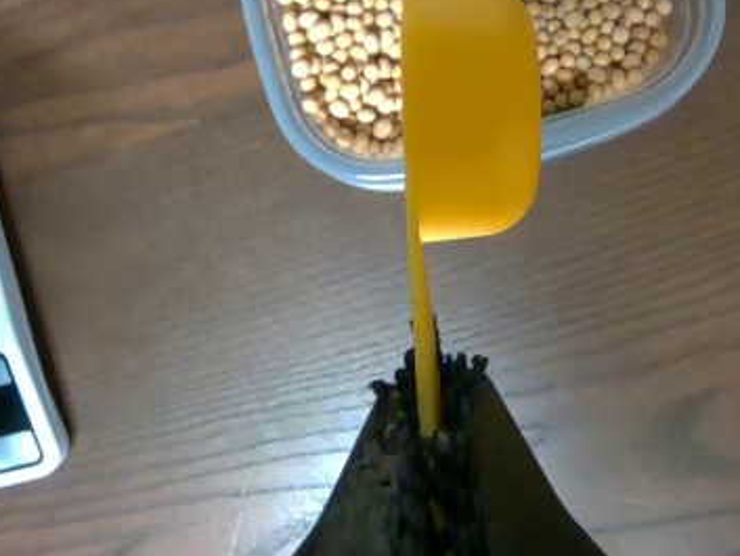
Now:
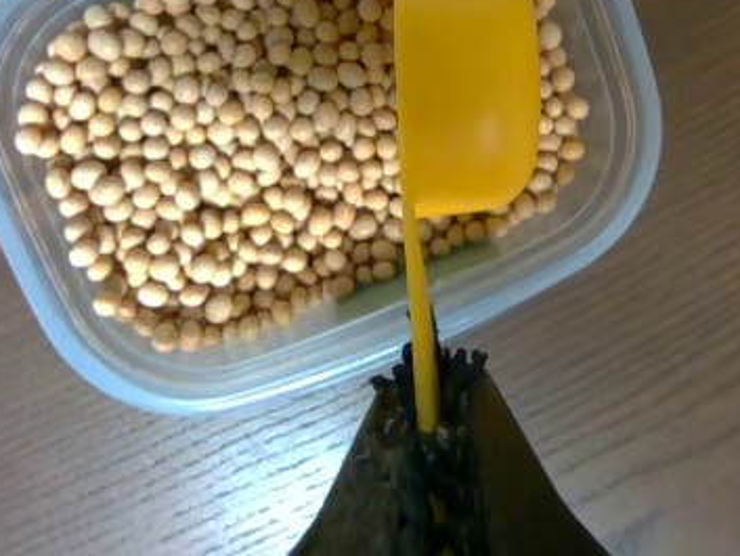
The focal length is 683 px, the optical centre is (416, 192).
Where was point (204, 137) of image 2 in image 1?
[387, 6]
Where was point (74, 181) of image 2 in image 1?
[300, 22]
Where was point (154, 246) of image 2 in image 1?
[345, 73]
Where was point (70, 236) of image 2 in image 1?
[293, 56]
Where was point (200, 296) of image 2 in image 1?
[370, 116]
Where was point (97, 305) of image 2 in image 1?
[305, 104]
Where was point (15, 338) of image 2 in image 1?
[227, 166]
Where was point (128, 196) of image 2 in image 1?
[332, 37]
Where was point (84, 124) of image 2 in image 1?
out of view
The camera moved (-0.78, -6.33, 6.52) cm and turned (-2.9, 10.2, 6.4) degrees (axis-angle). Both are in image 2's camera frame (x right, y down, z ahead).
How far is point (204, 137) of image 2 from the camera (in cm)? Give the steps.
Match in image 1: (387, 6)
Lens distortion: small
Without the rotation = (387, 6) rotated by (2.9, -10.2, -6.4) degrees = (238, -26)
Parallax in y = -26 - 137 = -163 px
Pixels from centre = -26 - 192 = -218 px
Depth = (focal length · move down - pixels from centre · move ahead) / parallax = (683 · (-6.33) - (-218) · 6.52) / (-163) = (-4323.39 - (-1421.36)) / (-163) = -2902.03 / (-163) = 17.8 cm
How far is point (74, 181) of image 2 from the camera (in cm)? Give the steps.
Match in image 1: (300, 22)
Lens distortion: small
Without the rotation = (300, 22) rotated by (2.9, -10.2, -6.4) degrees = (145, -3)
Parallax in y = -3 - 181 = -184 px
Pixels from centre = -3 - 192 = -195 px
Depth = (focal length · move down - pixels from centre · move ahead) / parallax = (683 · (-6.33) - (-195) · 6.52) / (-184) = (-4323.39 - (-1271.4)) / (-184) = -3051.99 / (-184) = 16.6 cm
